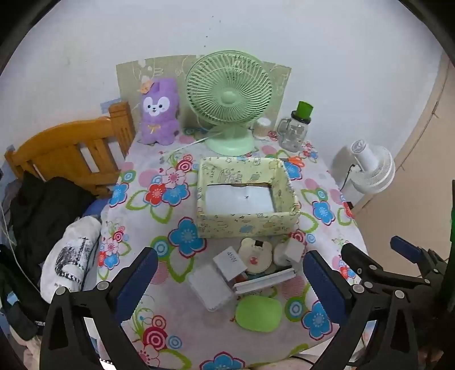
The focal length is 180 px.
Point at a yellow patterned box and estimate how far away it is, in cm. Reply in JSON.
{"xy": [215, 170], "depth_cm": 40.4}
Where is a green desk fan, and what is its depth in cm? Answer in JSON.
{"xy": [229, 88], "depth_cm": 32.6}
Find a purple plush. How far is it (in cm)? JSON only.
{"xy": [160, 103], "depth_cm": 44.8}
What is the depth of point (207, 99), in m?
0.356
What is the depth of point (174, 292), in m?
0.293
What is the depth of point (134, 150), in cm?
51.4
